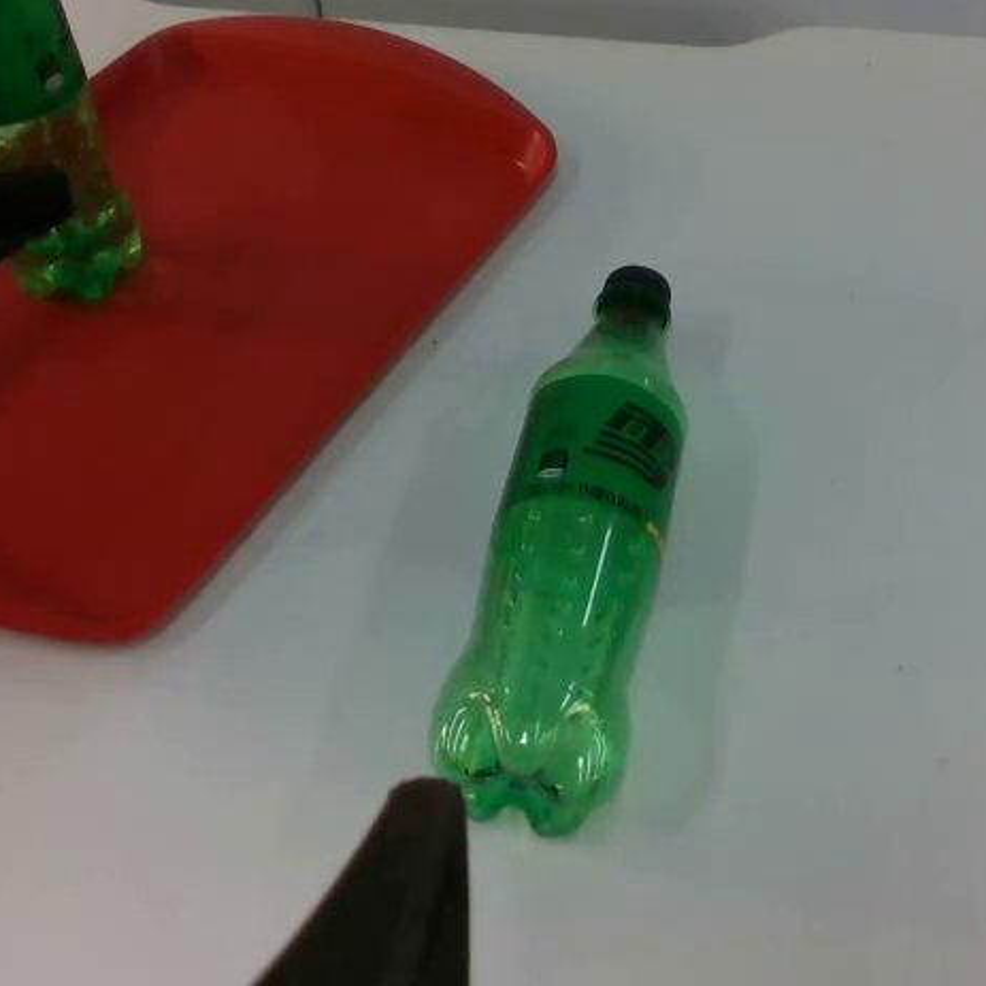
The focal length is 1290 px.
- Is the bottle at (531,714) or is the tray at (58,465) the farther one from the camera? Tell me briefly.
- The more distant is the tray.
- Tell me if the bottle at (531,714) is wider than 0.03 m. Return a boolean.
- True
